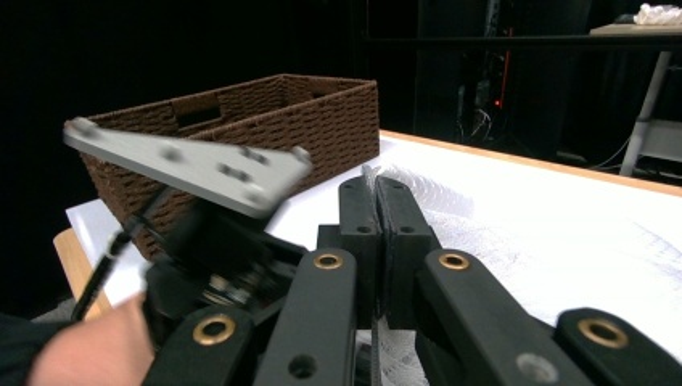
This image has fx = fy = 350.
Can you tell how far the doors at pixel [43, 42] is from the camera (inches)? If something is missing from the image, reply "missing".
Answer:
missing
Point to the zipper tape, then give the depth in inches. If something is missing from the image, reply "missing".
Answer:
missing
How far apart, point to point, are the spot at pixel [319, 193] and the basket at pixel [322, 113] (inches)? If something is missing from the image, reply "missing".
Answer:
4.3
